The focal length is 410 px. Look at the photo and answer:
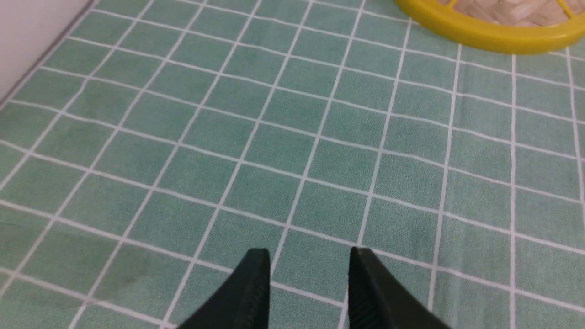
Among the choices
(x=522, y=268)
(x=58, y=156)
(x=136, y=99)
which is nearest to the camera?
(x=522, y=268)

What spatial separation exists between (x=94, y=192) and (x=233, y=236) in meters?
0.10

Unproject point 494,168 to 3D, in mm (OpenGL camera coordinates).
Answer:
(150, 1, -312)

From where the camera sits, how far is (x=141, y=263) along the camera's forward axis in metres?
0.26

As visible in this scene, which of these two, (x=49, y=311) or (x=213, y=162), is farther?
(x=213, y=162)

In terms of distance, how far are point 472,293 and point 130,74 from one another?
1.015ft

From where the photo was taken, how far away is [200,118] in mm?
327

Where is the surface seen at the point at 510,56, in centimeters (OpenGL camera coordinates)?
(19.9, 10.5, -38.5)

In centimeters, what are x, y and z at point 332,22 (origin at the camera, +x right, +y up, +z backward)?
(3.6, 14.3, -40.1)

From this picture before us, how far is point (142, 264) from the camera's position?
0.26 m

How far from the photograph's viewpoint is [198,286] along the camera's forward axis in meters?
0.25

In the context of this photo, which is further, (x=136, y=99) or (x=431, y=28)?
(x=431, y=28)

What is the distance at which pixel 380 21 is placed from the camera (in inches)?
15.99

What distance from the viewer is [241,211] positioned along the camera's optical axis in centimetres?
28.1

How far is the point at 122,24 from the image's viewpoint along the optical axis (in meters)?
0.39

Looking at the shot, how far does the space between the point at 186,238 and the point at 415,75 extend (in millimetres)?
239

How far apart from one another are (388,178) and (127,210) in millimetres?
183

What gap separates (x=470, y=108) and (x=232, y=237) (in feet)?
0.73

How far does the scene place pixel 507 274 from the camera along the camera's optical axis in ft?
0.87

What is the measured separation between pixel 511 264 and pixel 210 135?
0.23 meters

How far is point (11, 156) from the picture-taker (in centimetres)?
29.9

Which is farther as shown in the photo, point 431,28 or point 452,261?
point 431,28

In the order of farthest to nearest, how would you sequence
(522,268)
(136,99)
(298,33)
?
(298,33) → (136,99) → (522,268)
